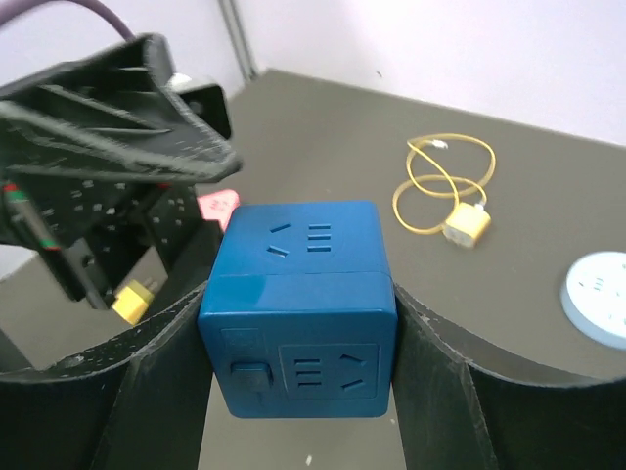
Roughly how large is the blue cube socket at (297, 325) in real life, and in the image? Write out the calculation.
True span ~ 7.7 cm
Edges: (297, 204), (297, 417)
Apparent span = 417 - 204 = 213 px
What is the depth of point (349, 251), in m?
0.13
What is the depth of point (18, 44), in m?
0.56
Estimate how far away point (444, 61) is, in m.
0.62
